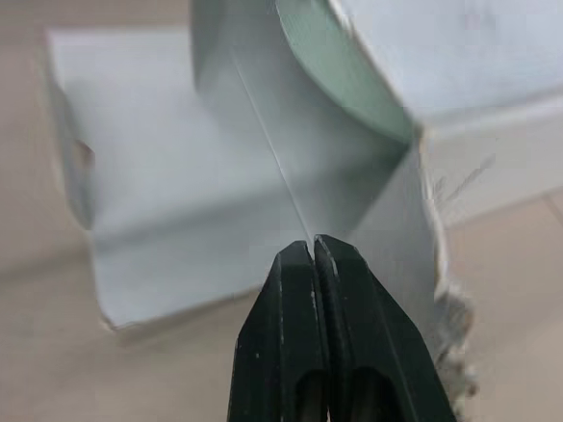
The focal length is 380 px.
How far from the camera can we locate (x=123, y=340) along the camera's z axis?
0.148m

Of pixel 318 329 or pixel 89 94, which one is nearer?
pixel 318 329

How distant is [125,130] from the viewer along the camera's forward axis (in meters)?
0.193

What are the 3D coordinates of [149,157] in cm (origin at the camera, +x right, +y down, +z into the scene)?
(-6.5, -2.6, 18.8)

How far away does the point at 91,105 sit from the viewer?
19.6 cm

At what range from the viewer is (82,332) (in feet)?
0.483

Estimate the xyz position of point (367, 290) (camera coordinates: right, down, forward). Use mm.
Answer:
(15, 14, 68)

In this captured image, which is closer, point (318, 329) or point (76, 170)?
point (318, 329)

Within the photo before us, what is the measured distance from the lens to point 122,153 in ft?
0.611

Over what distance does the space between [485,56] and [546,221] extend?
0.423 ft

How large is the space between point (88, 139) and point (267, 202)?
0.307 feet

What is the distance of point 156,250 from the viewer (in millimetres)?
167

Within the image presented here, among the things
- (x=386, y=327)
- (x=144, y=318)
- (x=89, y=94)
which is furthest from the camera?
(x=89, y=94)

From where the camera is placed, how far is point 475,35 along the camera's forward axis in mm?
139

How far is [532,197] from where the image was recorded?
0.723 ft

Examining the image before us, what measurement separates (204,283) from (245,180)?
2.24 inches

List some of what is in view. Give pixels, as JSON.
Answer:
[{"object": "fan", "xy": [339, 51]}]

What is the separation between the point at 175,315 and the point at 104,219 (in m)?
0.055
